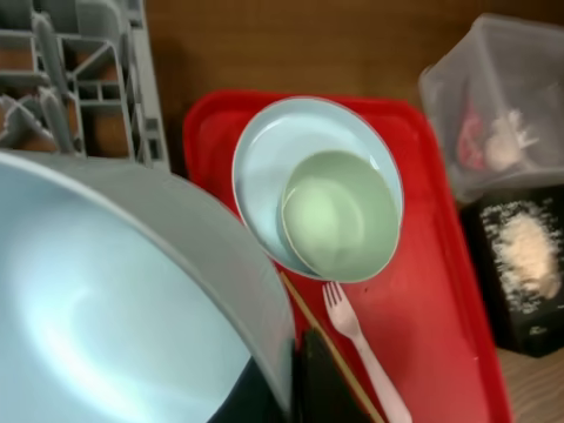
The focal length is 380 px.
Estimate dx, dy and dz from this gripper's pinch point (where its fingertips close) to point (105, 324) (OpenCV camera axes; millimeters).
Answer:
(-60, 3, 30)

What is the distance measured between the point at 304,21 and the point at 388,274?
30.8 cm

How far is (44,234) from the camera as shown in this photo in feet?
0.38

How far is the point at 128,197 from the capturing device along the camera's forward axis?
0.218ft

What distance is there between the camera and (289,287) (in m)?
0.35

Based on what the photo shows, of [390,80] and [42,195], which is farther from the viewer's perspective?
[390,80]

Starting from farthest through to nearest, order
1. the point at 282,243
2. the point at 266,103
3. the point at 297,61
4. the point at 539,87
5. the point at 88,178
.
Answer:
the point at 539,87 → the point at 297,61 → the point at 266,103 → the point at 282,243 → the point at 88,178

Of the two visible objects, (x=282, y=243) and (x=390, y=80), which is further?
(x=390, y=80)

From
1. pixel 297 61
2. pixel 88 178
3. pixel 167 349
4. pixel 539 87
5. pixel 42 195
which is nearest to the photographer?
pixel 88 178

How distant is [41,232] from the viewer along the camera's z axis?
114 millimetres

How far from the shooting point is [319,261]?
1.182 ft

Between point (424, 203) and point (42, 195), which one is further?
point (424, 203)

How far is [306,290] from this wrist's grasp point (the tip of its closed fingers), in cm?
26.2

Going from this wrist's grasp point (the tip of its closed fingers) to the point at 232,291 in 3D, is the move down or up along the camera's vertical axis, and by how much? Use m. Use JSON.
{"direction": "up", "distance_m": 0.019}

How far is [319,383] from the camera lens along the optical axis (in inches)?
2.52

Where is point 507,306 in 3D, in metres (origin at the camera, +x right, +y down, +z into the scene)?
(0.243, 0.102, 0.399)

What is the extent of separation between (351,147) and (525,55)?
11.71 inches

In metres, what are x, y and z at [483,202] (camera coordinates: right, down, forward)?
(0.244, -0.011, 0.451)

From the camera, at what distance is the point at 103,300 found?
4.83 inches

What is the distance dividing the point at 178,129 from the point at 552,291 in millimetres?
496

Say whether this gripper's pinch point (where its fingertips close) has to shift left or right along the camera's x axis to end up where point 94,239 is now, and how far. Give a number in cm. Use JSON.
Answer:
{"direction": "left", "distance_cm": 5.8}

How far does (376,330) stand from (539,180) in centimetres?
27.0

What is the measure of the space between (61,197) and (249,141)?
264mm

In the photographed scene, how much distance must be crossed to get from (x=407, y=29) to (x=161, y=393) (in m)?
0.54

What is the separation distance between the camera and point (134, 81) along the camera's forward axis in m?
0.27

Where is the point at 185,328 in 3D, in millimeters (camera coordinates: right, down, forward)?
(-31, 37, 122)

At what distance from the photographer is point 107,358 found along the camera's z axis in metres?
0.13
